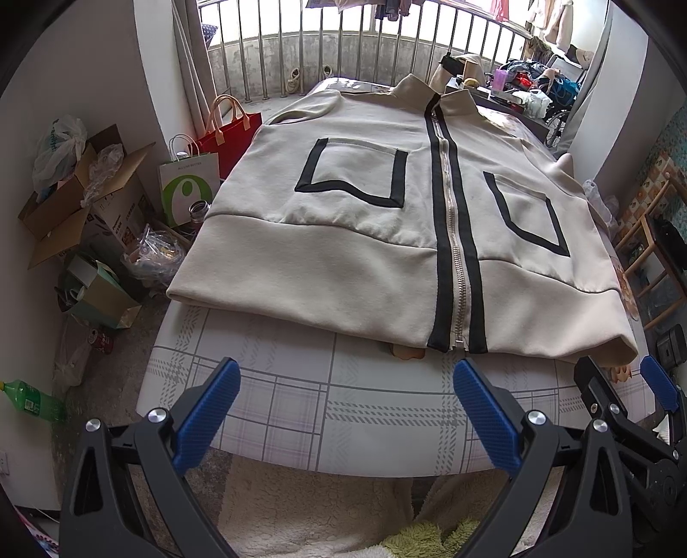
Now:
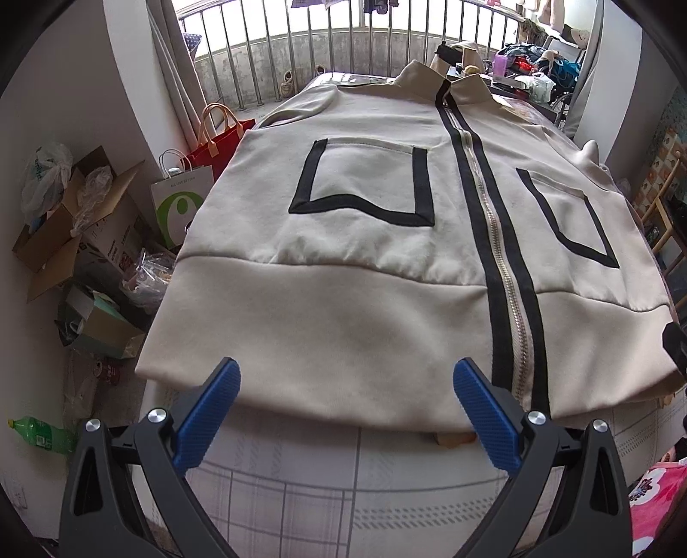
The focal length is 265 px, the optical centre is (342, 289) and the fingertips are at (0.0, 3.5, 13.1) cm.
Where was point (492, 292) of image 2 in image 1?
[440, 254]
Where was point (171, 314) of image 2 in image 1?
[201, 252]
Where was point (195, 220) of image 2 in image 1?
[220, 190]
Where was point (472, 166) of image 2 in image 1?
[444, 167]
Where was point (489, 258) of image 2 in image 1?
[443, 232]
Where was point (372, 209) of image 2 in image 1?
[357, 192]
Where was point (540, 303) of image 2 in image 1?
[481, 266]
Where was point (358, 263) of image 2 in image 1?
[342, 225]
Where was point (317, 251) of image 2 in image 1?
[314, 216]
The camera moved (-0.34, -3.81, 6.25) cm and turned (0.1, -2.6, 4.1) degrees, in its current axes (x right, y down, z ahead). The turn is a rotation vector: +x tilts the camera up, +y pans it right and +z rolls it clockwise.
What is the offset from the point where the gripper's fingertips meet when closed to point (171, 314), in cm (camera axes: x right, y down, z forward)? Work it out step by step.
Same point in image 1: (201, 252)
Lens distortion: too large to triangulate
Depth ~ 14.2 cm
Right of the camera ~ -10.8 cm
Down from the camera ~ 1.6 cm
Offset = (right, down, depth) - fingertips = (-10.8, 1.6, 14.2) - (0.0, 3.5, 13.1) = (-10.8, -1.9, 1.1) cm
Would the fingertips close on that exact spot? no
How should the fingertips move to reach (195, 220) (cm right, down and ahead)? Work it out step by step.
Same point in image 1: (220, 190)
Lens distortion: significant, but it mostly cancels in the depth
Without the rotation = (220, 190) rotated by (-0.1, 2.6, -4.1) degrees = (228, 201)
Disparity in x = 228 - 195 = 33 px
Pixels from centre = 228 - 342 = -114 px
Depth = (focal length * move right - pixels from centre * move ahead) / disparity = (265 * (-0.34) - (-114) * 6.25) / 33 = (-90.1 - (-712.5)) / 33 = 622.4 / 33 = 18.9 cm
Right of the camera ~ -12.2 cm
Down from the camera ~ -5.6 cm
Offset = (right, down, depth) - fingertips = (-12.2, -5.6, 18.9) - (0.0, 3.5, 13.1) = (-12.2, -9.1, 5.8) cm
Would the fingertips close on that exact spot? no
